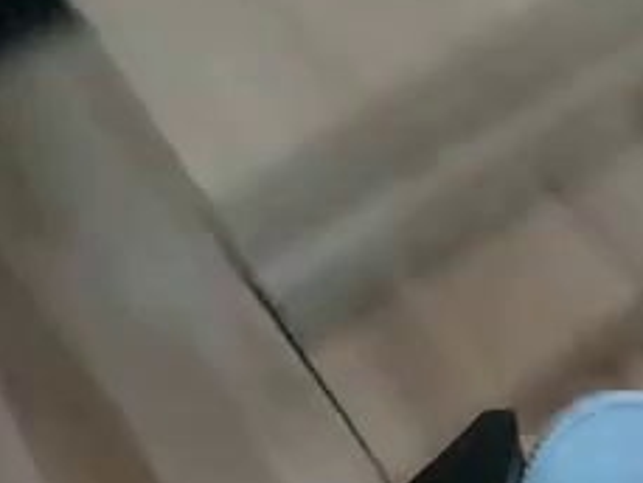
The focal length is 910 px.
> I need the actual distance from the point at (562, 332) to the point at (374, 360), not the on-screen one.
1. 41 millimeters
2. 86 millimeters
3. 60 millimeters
2
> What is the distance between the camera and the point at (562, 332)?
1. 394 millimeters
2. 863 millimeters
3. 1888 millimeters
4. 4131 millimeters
1
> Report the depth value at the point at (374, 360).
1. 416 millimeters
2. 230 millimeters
1
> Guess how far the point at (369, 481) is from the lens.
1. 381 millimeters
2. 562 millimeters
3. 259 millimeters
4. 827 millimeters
1
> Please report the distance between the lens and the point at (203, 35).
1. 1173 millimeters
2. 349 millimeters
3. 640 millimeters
2
